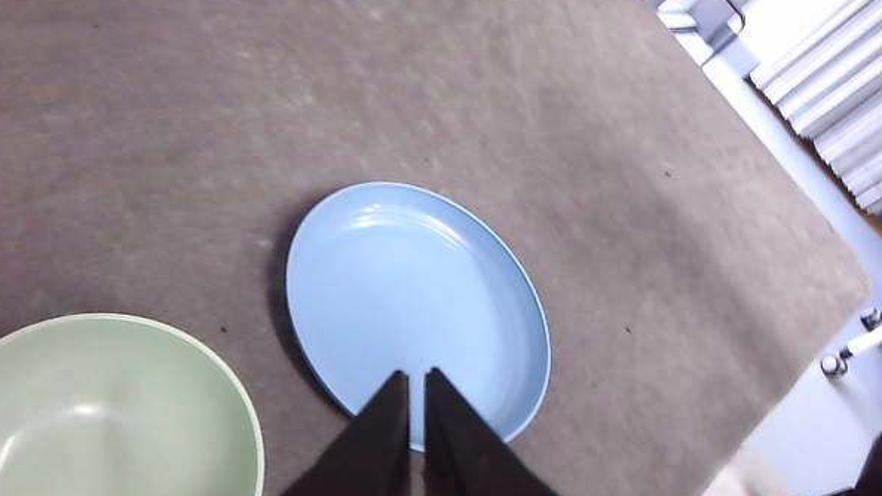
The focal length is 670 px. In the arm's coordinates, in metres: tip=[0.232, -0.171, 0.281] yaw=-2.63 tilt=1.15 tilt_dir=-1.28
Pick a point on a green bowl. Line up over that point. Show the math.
Green bowl: at (98, 438)
Going straight down, the gripper lands: below the image
Error right in the image: about -0.051 m
Error up in the image: about 0.086 m
Image right, in the arm's axes = (cos(yaw), sin(yaw)) = (cos(-2.63), sin(-2.63)) = (-0.872, -0.490)
Image up, in the arm's axes = (-sin(yaw), cos(yaw)) = (0.490, -0.872)
Move = error right * image right + error up * image up = -0.051 * (-0.872, -0.490) + 0.086 * (0.490, -0.872) = (0.087, -0.050) m
Target = tip + move = (0.232, -0.171) + (0.087, -0.050) = (0.319, -0.221) m
Length of the move = sqrt(0.087^2 + (-0.050)^2) = 0.100 m
Already lined up (within 0.02 m)? 0.100 >= 0.02, so no
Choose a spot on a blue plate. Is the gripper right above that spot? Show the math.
Blue plate: at (401, 279)
Going straight down, the gripper lands: below the image
Error right in the image: about 0.106 m
Error up in the image: about 0.236 m
Image right, in the arm's axes = (cos(yaw), sin(yaw)) = (cos(-2.63), sin(-2.63)) = (-0.872, -0.490)
Image up, in the arm's axes = (-sin(yaw), cos(yaw)) = (0.490, -0.872)
Move = error right * image right + error up * image up = 0.106 * (-0.872, -0.490) + 0.236 * (0.490, -0.872) = (0.023, -0.258) m
Target = tip + move = (0.232, -0.171) + (0.023, -0.258) = (0.255, -0.429) m
Length of the move = sqrt(0.023^2 + (-0.258)^2) = 0.259 m
Lined up (within 0.02 m)? 0.259 >= 0.02, so no
